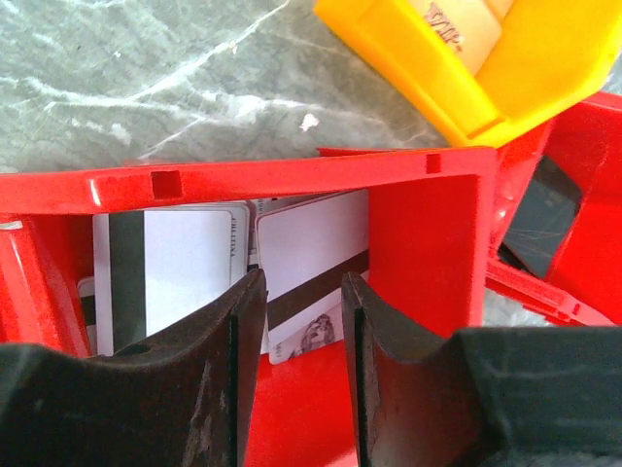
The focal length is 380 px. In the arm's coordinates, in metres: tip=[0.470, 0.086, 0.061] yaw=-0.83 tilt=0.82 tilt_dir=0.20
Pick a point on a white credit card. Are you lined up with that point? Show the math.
White credit card: at (312, 242)
Where the gripper would land if lowered vertically: (272, 251)
Error right in the picture ~ 0.023 m
Error up in the picture ~ 0.001 m
Picture right, in the arm's axes = (cos(yaw), sin(yaw)) = (cos(-0.83), sin(-0.83)) = (0.675, -0.738)
Picture up, in the arm's axes = (-sin(yaw), cos(yaw)) = (0.738, 0.675)
Move = error right * picture right + error up * picture up = 0.023 * (0.675, -0.738) + 0.001 * (0.738, 0.675) = (0.016, -0.016) m
Target = tip + move = (0.470, 0.086) + (0.016, -0.016) = (0.486, 0.070) m
Distance to move = sqrt(0.016**2 + (-0.016)**2) = 0.023 m
Lined up (within 0.02 m)? 0.023 >= 0.02, so no
